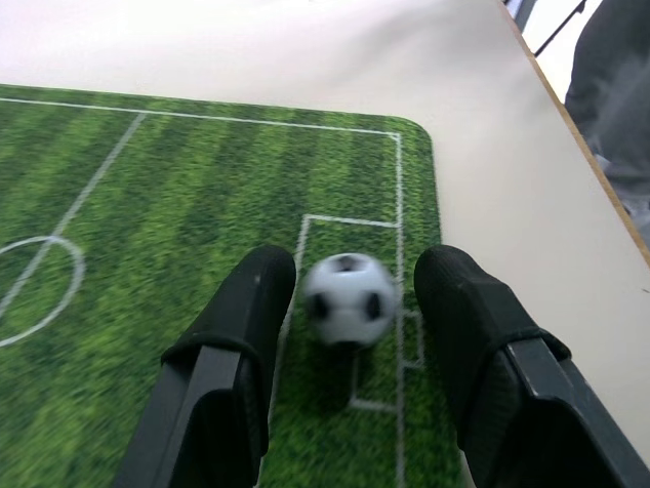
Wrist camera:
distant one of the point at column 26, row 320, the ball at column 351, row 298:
the point at column 26, row 320
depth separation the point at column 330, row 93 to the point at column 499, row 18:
0.060 m
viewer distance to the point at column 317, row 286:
0.093 m
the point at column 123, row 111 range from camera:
0.179 m
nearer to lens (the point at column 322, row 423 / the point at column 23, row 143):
the point at column 322, row 423
